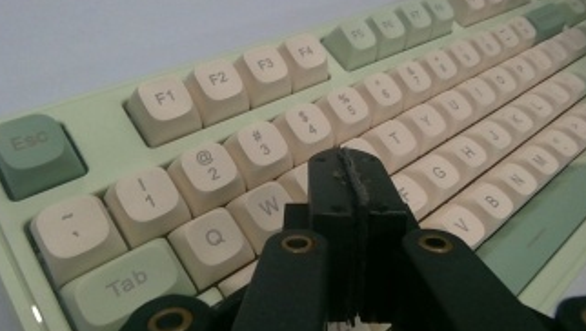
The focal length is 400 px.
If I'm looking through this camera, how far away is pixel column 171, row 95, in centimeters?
Approximately 12.2 centimeters.
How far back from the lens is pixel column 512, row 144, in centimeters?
Approximately 16.2 centimeters.
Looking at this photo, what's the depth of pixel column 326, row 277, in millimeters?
Approximately 64 millimeters.
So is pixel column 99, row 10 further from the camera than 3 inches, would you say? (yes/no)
Yes.
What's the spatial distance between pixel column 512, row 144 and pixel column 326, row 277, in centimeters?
Approximately 13.2 centimeters.
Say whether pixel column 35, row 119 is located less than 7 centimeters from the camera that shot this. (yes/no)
No.
